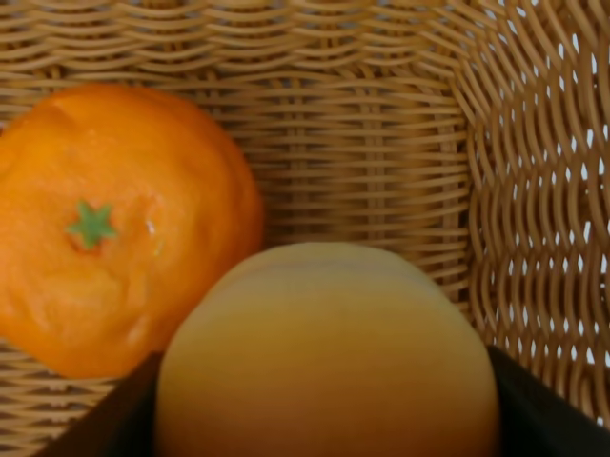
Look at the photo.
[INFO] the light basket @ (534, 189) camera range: 18.4 centimeters
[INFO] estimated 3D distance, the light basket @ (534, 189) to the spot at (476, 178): 2.7 centimeters
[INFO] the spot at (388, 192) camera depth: 20.8 centimeters
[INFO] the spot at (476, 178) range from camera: 20.7 centimeters
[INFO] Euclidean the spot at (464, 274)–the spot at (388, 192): 4.2 centimeters
